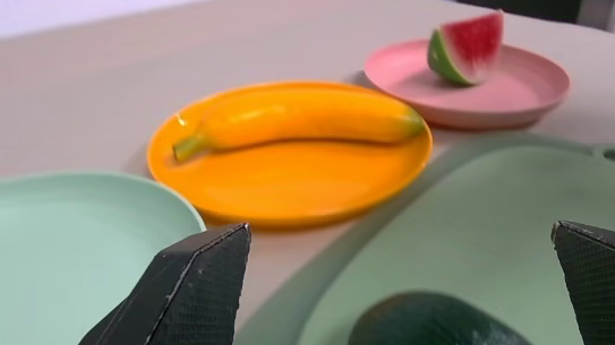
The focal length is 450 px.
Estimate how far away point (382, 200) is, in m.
0.26
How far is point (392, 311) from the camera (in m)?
0.14
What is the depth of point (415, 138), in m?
0.33
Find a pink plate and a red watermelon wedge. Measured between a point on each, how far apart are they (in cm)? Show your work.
Pink plate: at (529, 84), depth ≈ 43.4 cm
Red watermelon wedge: at (464, 49), depth ≈ 42.2 cm
Gap in the image plane ≈ 7.2 cm
Depth gap = 43.4 - 42.2 = 1.2 cm
Straight-line distance = sqrt(gap in the image plane^2 + depth gap^2) = sqrt(7.2^2 + 1.2^2) = 7.3 cm
